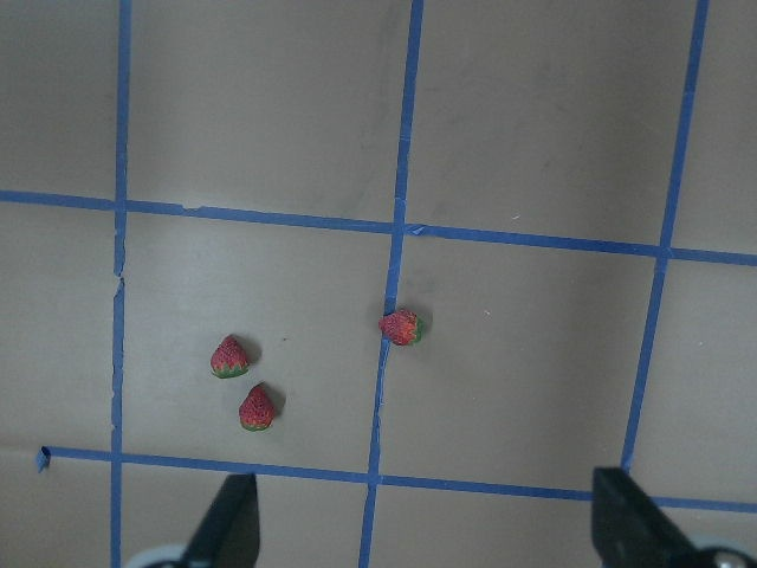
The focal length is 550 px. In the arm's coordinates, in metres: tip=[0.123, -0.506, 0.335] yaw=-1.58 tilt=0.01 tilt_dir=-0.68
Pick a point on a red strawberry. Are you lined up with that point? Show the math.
Red strawberry: pixel (256, 411)
Going straight down, the gripper lands at: (396, 316)
Gap right in the picture ≈ -0.126 m
Gap up in the picture ≈ -0.082 m
Picture right, in the arm's axes = (cos(yaw), sin(yaw)) = (cos(-1.58), sin(-1.58)) = (-0.009, -1.000)
Picture up, in the arm's axes = (-sin(yaw), cos(yaw)) = (1.000, -0.009)
Move = gap right * picture right + gap up * picture up = -0.126 * (-0.009, -1.000) + (-0.082) * (1.000, -0.009) = (-0.081, 0.127) m
Target = tip + move = (0.123, -0.506) + (-0.081, 0.127) = (0.042, -0.379) m
Length of the move = sqrt((-0.081)^2 + 0.127^2) = 0.151 m
Lined up (within 0.02 m)? 0.151 >= 0.02, so no
